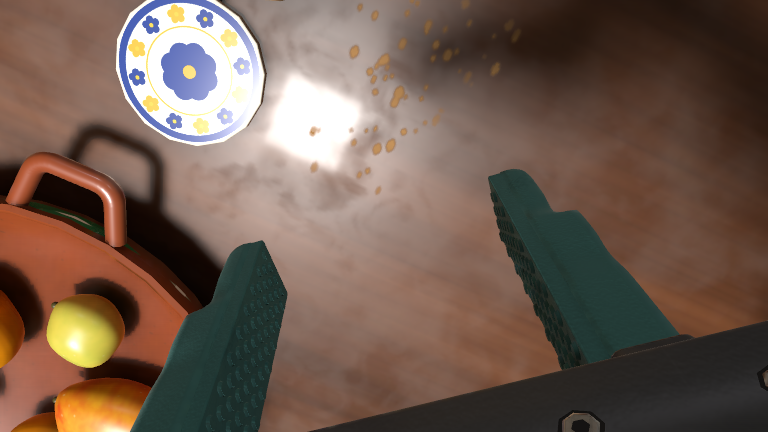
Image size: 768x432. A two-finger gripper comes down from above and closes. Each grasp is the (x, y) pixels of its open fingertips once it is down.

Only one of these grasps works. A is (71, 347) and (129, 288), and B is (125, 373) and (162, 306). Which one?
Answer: A

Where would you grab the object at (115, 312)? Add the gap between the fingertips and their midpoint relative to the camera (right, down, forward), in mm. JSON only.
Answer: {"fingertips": [[37, 290], [159, 332]], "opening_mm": 85, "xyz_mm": [-194, 65, 363]}

